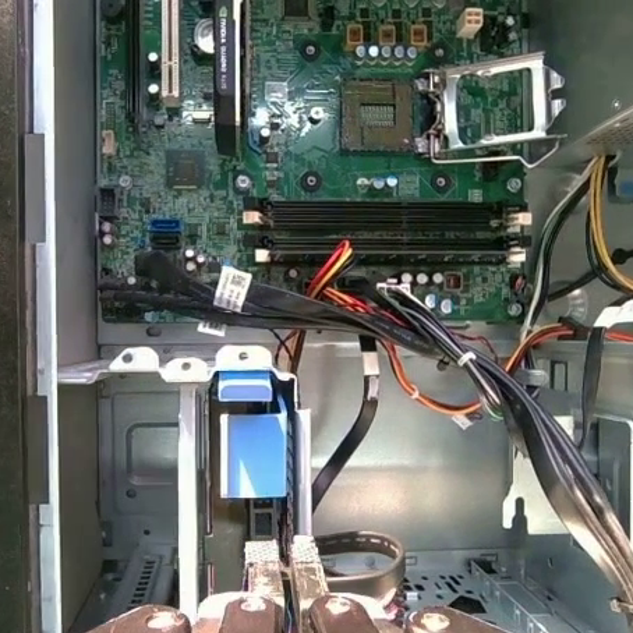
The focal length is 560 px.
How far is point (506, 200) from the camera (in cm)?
31.2
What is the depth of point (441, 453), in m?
0.34
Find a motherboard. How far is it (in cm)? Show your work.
Pixel: (265, 124)
Opposite edges: (99, 161), (513, 161)
Size in the image = 513 - 99 = 414 px
Actual size: about 23.5 cm
Distance from the camera = focal length * actual size / size in the image = 560 * 23.5 / 414 = 31.8 cm
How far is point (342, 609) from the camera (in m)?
0.11
